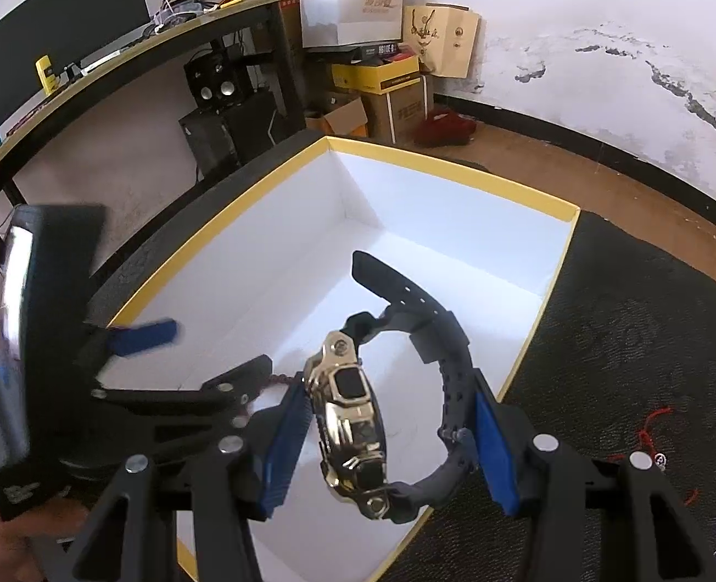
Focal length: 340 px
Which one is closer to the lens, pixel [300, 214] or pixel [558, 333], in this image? Pixel [558, 333] is the nearer one.
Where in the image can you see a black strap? [457, 386]
